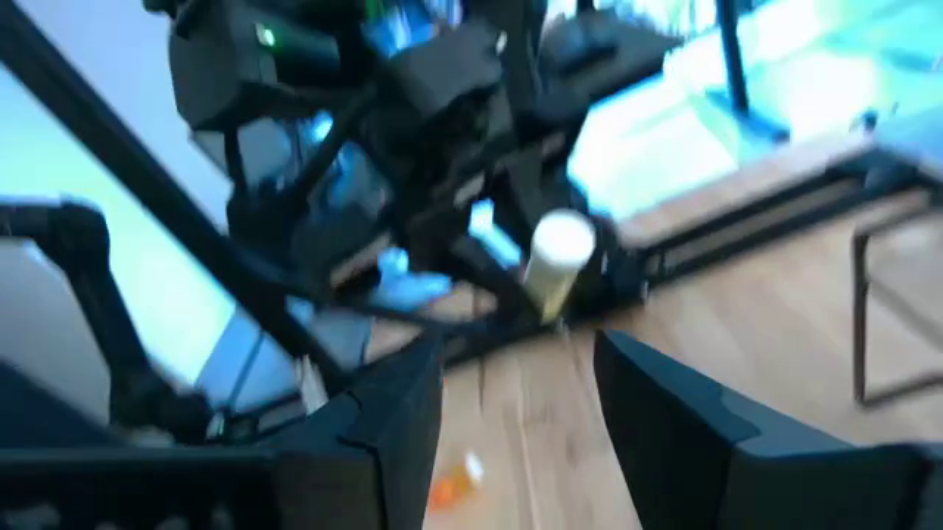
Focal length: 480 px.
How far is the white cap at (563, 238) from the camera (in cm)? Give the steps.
True size ≈ 2.9 cm
Endpoints: (538, 226), (591, 252)
Apparent size = √((591 - 538)² + (252 - 226)²) = 59 px
Depth = focal length × true size / apparent size = 480 × 2.9 / 59 = 23.6 cm
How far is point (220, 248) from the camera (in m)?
0.502
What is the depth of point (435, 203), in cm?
24.1
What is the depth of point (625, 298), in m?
0.562
